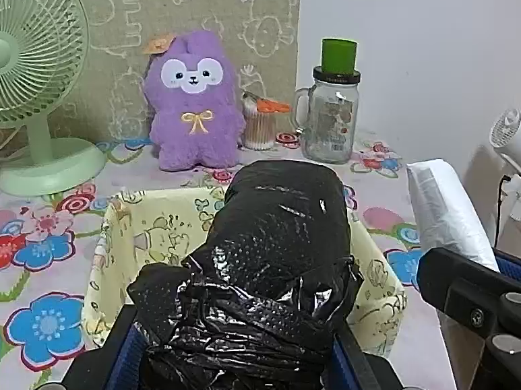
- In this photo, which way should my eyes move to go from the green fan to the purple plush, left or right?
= right
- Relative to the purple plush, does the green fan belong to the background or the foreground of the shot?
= the foreground
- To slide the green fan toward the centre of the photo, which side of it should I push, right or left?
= left
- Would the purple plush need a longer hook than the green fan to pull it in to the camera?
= yes
